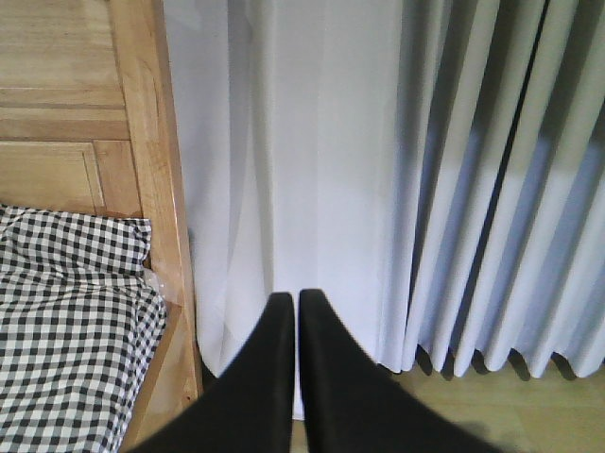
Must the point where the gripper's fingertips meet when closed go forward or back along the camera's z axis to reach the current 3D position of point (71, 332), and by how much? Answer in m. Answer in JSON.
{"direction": "forward", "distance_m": 0.543}

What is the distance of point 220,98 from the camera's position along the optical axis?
881 mm

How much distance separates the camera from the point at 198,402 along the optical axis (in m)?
0.070

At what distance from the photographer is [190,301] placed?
953 millimetres

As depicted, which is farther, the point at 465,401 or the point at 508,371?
the point at 508,371

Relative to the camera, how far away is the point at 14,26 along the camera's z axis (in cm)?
69.7

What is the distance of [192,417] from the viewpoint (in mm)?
67

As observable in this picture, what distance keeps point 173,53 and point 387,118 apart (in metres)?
0.399

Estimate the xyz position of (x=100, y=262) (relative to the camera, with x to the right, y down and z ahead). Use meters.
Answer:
(-0.328, 0.096, 0.805)

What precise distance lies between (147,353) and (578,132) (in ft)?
3.012

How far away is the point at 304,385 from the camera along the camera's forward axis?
0.362ft

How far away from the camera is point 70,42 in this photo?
70.6 centimetres

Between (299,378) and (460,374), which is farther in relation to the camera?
(460,374)

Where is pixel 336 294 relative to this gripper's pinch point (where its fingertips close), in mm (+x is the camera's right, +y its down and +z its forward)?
(92, 156, 868)

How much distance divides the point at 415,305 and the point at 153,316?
0.652m

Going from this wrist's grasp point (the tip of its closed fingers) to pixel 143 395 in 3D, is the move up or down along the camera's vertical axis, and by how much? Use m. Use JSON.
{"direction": "down", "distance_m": 0.258}

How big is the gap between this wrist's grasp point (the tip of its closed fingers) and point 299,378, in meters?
0.017

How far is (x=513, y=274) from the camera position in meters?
1.144

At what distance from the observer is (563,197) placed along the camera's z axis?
40.48 inches

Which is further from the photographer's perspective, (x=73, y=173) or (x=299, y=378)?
(x=73, y=173)

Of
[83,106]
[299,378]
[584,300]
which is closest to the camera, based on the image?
[299,378]

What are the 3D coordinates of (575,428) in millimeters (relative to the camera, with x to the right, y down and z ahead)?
(700, 552, 1167)

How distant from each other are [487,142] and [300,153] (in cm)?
40.4

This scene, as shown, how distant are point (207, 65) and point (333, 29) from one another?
0.234m

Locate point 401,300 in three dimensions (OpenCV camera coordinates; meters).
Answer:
(0.265, 0.230, 1.148)

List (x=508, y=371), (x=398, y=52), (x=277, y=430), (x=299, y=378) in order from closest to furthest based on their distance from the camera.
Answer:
(x=277, y=430), (x=299, y=378), (x=398, y=52), (x=508, y=371)

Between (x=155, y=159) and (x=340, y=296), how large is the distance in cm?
47.4
